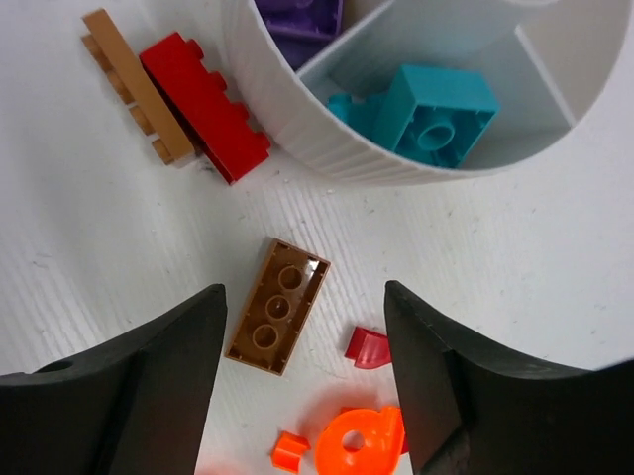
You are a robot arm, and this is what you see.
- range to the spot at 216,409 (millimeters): 204
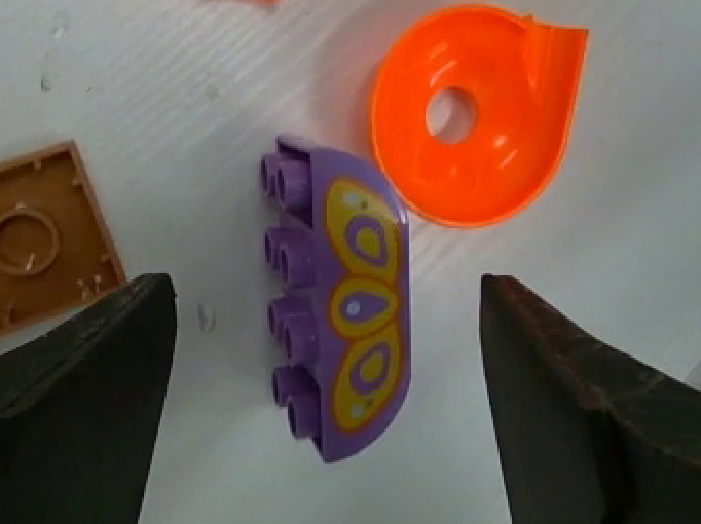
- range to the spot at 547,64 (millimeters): 173
